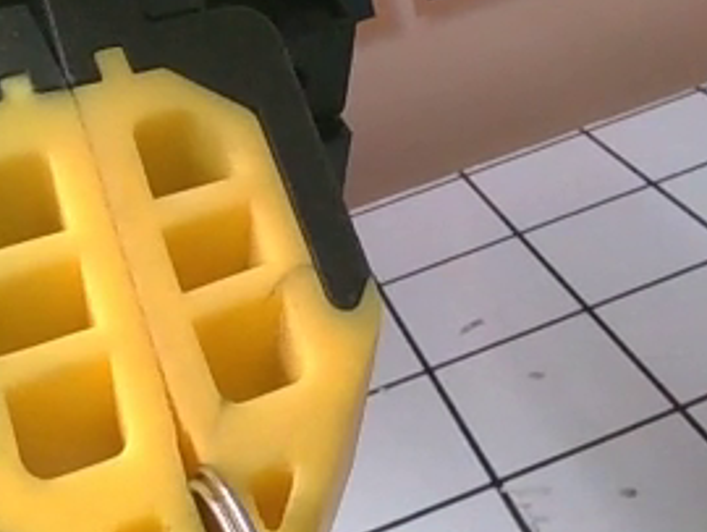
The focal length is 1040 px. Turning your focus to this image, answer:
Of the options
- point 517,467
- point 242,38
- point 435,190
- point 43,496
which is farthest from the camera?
point 435,190

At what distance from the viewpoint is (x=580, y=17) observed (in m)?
0.82

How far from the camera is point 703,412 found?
1.685 ft

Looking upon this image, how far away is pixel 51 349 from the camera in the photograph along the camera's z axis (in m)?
0.10

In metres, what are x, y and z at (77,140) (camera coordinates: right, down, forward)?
(-0.030, -0.014, 0.110)

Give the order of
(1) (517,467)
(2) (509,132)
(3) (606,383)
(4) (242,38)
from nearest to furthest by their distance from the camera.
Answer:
(4) (242,38) < (1) (517,467) < (3) (606,383) < (2) (509,132)

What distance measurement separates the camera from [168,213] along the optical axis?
11.0cm

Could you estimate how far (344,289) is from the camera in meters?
0.11

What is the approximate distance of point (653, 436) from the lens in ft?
1.67

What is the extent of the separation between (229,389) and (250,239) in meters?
0.02

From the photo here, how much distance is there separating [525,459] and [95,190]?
435 millimetres

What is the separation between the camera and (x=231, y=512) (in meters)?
0.10

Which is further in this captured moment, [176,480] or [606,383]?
[606,383]

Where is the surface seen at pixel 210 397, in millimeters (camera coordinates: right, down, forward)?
(-14, 13, 104)

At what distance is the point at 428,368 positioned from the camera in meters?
0.60

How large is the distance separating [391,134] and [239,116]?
71.3cm

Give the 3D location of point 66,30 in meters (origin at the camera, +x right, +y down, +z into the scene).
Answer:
(-0.033, -0.027, 0.116)

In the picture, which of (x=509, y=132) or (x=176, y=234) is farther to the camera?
(x=509, y=132)

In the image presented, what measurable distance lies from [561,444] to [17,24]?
0.44 m

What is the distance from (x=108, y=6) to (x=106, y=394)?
0.149 ft

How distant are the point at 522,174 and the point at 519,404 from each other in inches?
9.87

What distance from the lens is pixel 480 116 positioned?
835 millimetres

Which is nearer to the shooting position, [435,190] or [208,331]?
[208,331]
